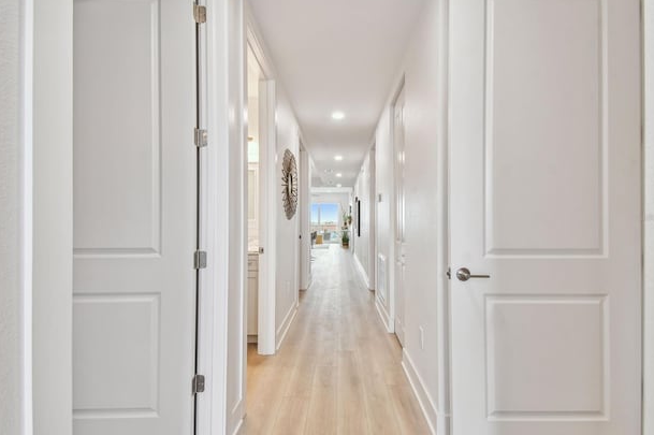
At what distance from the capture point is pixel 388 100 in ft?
12.2

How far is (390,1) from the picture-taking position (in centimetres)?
213

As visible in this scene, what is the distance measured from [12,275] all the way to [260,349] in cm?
264

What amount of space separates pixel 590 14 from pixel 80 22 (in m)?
2.26

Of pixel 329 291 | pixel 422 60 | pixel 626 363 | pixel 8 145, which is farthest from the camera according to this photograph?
pixel 329 291

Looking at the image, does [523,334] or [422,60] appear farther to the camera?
[422,60]

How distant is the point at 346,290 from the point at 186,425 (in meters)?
4.43

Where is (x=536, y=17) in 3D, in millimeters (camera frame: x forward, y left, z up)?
(1536, -928, 884)

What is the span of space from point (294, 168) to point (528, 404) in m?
3.46

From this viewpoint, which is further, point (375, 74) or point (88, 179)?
point (375, 74)

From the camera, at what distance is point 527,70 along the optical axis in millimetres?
1544

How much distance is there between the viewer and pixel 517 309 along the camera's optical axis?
1554 millimetres

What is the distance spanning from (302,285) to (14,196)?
5.25m

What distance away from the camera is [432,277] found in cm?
194

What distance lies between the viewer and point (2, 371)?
0.62 m

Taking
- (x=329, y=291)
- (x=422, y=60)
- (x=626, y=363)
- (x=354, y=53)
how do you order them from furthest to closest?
(x=329, y=291) → (x=354, y=53) → (x=422, y=60) → (x=626, y=363)

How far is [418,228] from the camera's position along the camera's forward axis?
230cm

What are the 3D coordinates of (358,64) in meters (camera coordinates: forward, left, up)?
(2.99, -0.27, 1.30)

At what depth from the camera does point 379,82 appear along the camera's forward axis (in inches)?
132

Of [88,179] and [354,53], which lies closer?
[88,179]

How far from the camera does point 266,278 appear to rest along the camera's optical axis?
3.03m

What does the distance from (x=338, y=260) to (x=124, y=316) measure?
8747 millimetres

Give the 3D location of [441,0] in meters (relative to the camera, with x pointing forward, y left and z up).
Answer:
(1.75, -0.58, 1.09)
